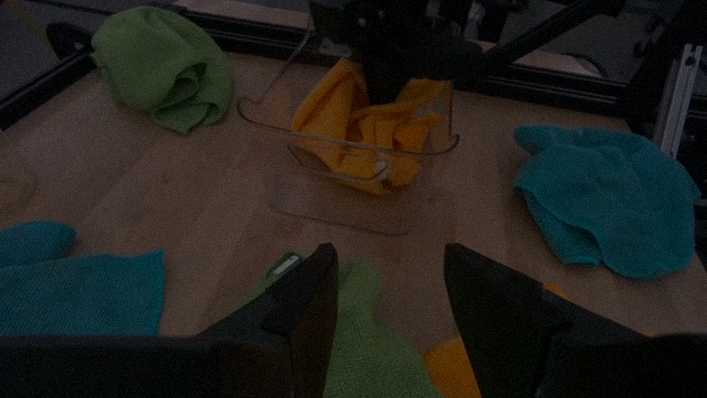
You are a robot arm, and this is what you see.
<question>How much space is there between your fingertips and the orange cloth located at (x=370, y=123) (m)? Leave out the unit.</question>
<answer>0.276</answer>
